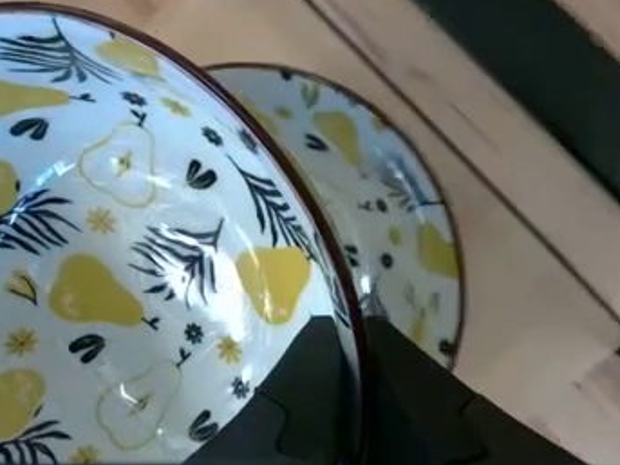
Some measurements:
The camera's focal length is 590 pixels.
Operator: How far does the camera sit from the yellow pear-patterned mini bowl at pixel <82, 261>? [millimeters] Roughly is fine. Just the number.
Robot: 156
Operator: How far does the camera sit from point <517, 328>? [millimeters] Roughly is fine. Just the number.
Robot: 204
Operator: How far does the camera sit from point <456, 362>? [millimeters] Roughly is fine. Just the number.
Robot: 208
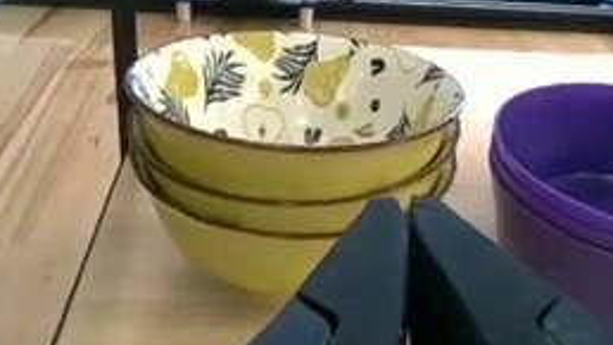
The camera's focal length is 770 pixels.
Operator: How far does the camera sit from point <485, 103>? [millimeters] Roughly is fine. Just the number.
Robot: 539
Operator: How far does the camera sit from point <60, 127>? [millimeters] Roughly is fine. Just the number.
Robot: 486
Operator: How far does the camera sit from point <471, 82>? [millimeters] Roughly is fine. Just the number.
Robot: 576
